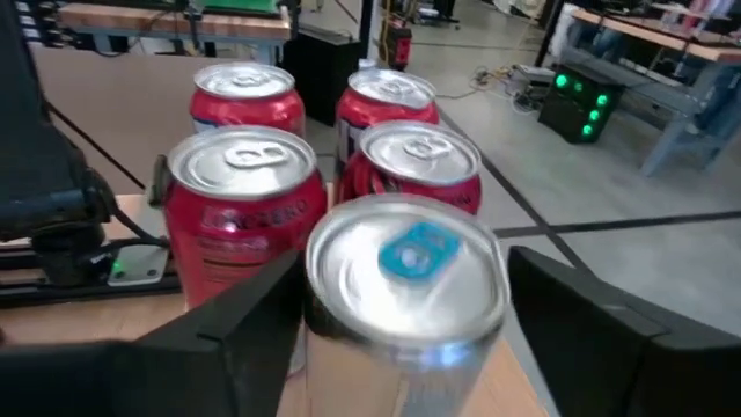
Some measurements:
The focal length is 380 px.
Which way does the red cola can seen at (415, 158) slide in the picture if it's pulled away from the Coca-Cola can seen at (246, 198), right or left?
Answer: right
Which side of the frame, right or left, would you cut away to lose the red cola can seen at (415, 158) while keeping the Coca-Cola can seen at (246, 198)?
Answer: right
